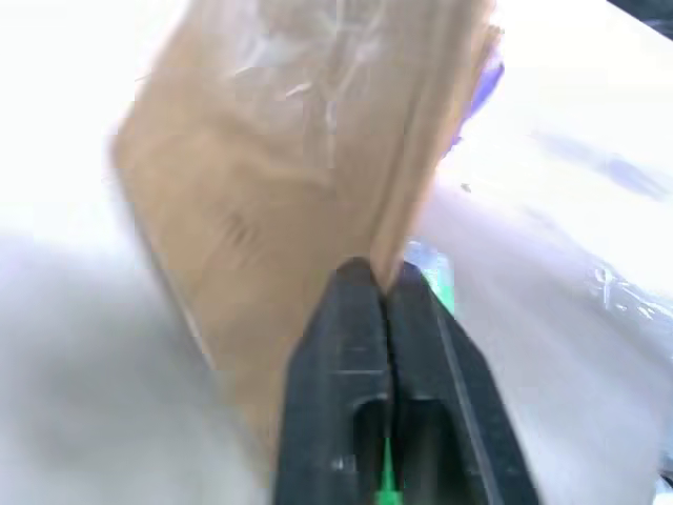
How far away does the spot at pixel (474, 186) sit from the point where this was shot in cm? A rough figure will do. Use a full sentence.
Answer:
Measured from the camera, the spot at pixel (474, 186) is 30 centimetres away.
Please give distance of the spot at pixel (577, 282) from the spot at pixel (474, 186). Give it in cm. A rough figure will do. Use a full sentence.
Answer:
Going straight from the spot at pixel (577, 282) to the spot at pixel (474, 186) covers 9 centimetres.
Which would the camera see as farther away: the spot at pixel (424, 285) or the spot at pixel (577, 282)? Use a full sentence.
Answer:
Between the spot at pixel (424, 285) and the spot at pixel (577, 282), the greater distance from the camera belongs to the spot at pixel (577, 282).
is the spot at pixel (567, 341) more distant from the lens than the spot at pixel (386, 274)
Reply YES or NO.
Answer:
YES
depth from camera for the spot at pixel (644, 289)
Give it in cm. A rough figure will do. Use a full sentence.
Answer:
Along the camera's viewing axis, the spot at pixel (644, 289) is 26 centimetres out.
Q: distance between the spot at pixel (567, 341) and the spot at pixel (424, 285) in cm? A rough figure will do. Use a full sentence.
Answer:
The segment joining the spot at pixel (567, 341) and the spot at pixel (424, 285) has a length of 21 centimetres.
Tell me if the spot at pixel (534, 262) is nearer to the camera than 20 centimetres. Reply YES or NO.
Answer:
NO
